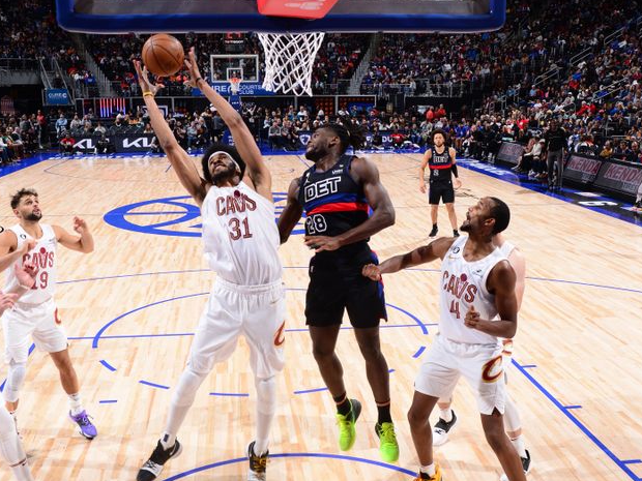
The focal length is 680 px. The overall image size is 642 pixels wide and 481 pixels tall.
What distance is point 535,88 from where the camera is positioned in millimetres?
28048

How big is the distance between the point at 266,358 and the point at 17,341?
183 centimetres

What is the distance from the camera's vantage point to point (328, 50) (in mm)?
31695

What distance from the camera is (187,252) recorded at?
10.5 meters

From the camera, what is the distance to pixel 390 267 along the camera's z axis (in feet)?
13.6

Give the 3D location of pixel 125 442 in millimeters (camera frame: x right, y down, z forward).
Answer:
(-1386, 1434, 4820)

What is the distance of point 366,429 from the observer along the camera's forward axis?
4990 mm

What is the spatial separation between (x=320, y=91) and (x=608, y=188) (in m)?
17.1

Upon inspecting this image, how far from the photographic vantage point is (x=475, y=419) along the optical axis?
5149 mm

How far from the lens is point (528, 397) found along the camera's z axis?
5.51 metres

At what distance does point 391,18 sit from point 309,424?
5025 mm

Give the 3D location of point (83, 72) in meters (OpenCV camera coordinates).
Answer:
(-10.65, -7.51, 30.55)

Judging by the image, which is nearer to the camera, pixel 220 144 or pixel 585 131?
pixel 220 144

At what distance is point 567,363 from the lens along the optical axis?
20.3 ft

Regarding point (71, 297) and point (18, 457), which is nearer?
point (18, 457)

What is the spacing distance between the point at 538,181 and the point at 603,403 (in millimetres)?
13245

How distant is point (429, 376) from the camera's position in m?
3.85

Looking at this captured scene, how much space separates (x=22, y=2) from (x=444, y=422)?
118 feet

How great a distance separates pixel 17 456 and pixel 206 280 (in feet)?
17.1

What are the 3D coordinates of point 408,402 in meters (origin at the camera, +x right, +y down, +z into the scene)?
(0.70, 1.29, 5.42)

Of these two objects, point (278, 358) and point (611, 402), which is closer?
point (278, 358)

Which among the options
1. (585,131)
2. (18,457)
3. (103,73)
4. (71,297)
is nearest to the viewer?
(18,457)

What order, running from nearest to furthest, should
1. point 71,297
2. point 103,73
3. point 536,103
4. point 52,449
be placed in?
1. point 52,449
2. point 71,297
3. point 536,103
4. point 103,73
